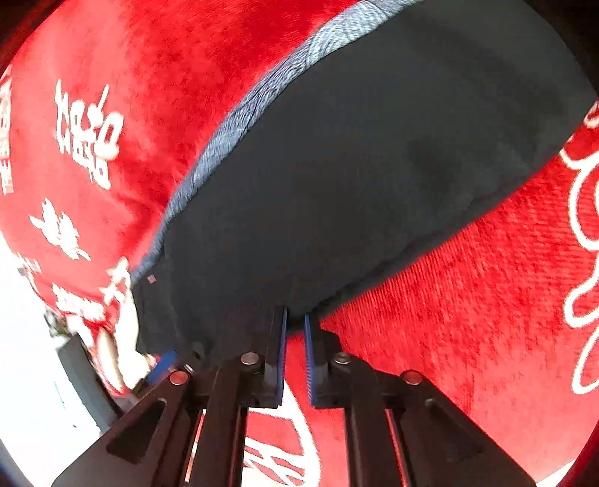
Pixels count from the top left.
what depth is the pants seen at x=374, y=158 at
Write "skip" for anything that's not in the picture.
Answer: In camera coordinates, the pants seen at x=374, y=158 has a depth of 10cm.
